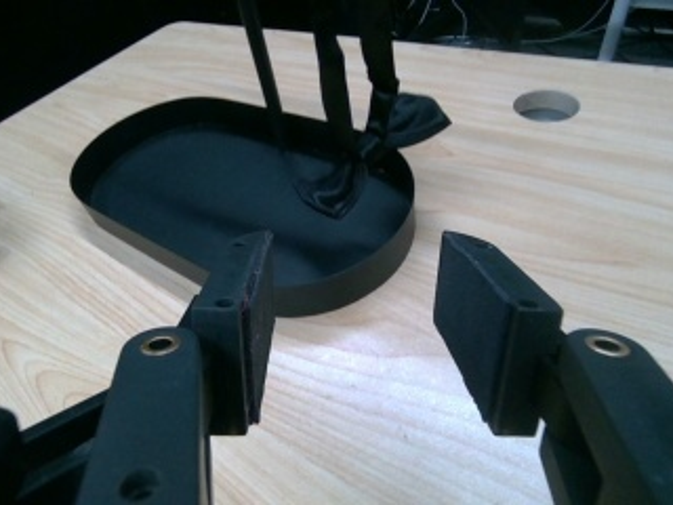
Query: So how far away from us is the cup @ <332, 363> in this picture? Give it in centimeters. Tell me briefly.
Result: I can't see the cup here.
